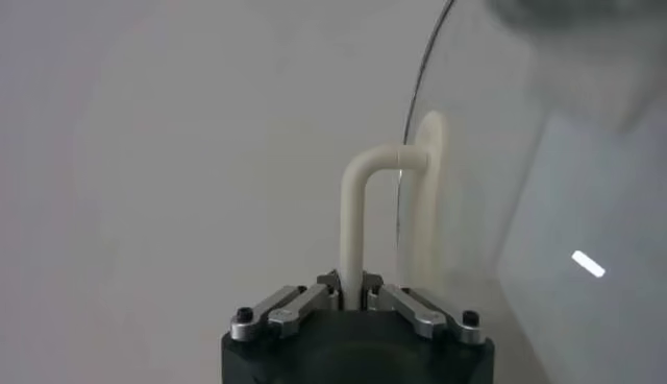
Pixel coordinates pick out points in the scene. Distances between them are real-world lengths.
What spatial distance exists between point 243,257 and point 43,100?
1.223 ft

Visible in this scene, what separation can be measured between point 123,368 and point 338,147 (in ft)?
2.093

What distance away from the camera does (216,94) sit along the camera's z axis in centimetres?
47.4

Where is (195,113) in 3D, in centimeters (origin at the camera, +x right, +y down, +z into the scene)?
(-19.9, -11.4, 48.6)

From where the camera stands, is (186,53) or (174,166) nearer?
(186,53)

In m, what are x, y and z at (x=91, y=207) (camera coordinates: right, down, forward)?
(-0.411, 0.023, 0.572)

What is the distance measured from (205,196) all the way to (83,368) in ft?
1.288

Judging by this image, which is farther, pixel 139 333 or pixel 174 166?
pixel 139 333

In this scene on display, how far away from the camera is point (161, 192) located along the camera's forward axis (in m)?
0.552

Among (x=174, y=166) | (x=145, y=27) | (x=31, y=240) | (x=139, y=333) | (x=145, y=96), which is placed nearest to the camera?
(x=145, y=27)

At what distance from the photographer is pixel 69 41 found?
44.2 cm

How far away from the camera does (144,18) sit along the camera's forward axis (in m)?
0.428

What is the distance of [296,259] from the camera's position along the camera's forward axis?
611 millimetres

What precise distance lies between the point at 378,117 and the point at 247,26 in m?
0.207

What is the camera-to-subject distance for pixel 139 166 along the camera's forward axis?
0.530 m

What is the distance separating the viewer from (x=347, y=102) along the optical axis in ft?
1.554

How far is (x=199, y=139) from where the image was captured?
1.669ft
